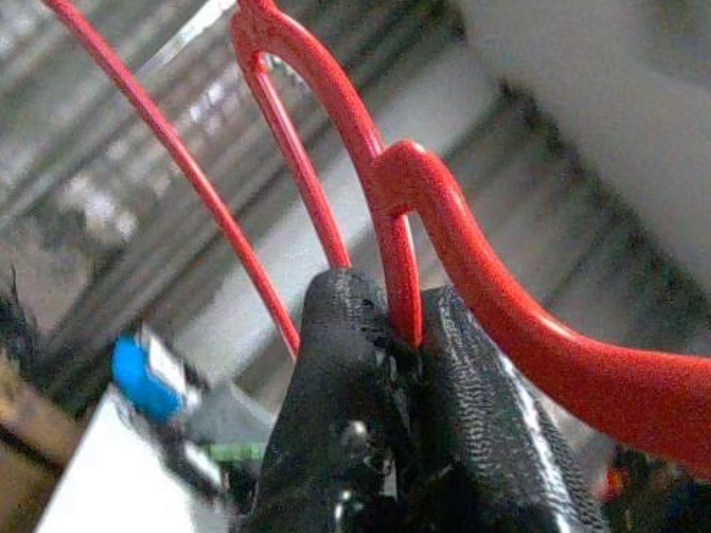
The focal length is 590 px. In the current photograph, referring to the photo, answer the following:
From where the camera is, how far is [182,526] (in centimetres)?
102.6

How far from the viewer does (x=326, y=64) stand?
0.077 m

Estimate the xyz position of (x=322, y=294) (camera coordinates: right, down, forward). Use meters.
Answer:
(-0.005, 0.004, 0.081)

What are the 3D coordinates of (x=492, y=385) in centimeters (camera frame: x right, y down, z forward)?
(1.5, 1.3, 6.5)

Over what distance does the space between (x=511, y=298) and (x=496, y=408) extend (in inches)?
0.49

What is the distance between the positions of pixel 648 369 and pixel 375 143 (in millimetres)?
41

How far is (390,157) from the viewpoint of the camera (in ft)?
0.233

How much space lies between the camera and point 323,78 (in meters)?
0.077

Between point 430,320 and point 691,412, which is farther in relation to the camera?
point 430,320

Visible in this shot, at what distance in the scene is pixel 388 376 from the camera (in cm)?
6.8

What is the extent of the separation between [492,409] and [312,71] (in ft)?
0.161

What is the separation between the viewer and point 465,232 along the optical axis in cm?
6.3

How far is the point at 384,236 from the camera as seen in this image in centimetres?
7.6

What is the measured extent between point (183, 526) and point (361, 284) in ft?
3.597

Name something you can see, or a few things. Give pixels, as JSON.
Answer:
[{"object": "red hanger", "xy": [348, 110]}]

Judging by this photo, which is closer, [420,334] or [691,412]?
[691,412]

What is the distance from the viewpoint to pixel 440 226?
6.5 cm
